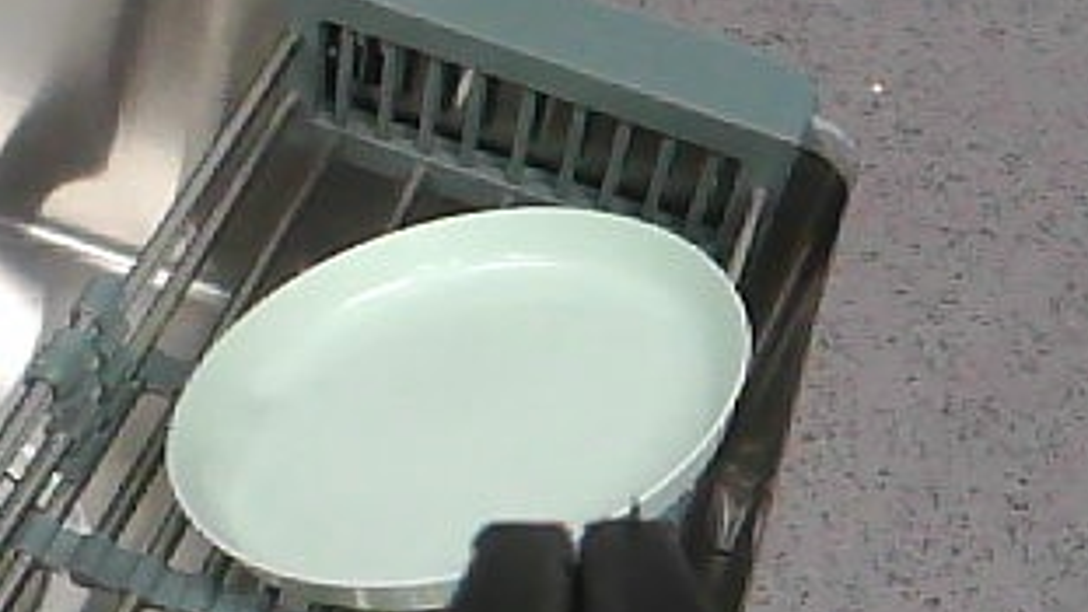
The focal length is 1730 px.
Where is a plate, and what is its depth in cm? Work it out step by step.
Pixel: (456, 375)
Edge pixels: (187, 513), (730, 288)
Size in pixels = √((730 - 187)² + (513 - 288)²) = 588 px
True size ≈ 17.9 cm
Depth = focal length · true size / size in pixels = 1730 · 17.9 / 588 = 52.7 cm
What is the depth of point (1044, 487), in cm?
50.9
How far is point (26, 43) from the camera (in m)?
0.673
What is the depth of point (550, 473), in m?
0.521
